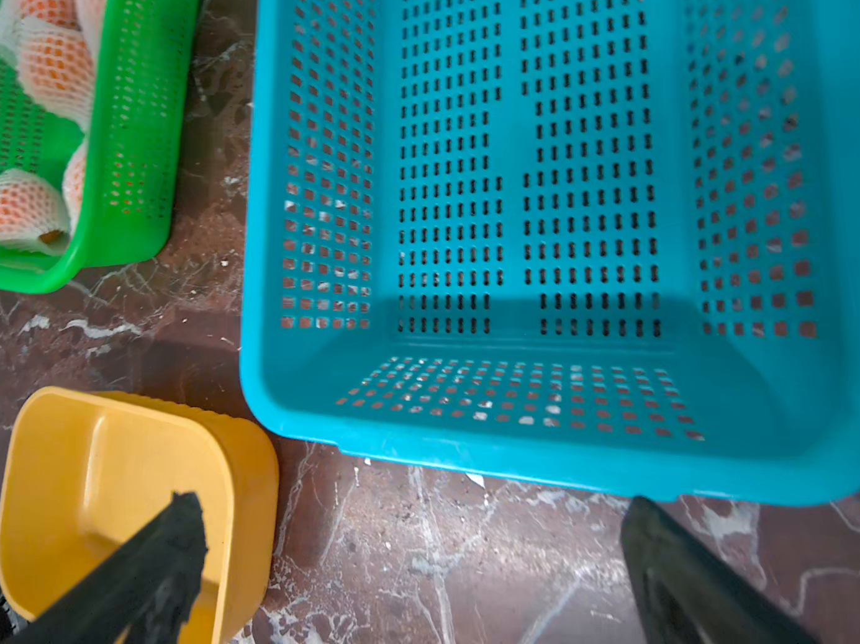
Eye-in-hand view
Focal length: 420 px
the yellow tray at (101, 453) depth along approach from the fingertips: 0.219 meters.
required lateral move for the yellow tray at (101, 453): Left.
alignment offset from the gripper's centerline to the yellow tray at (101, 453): Left 0.293 meters; down 0.231 meters.
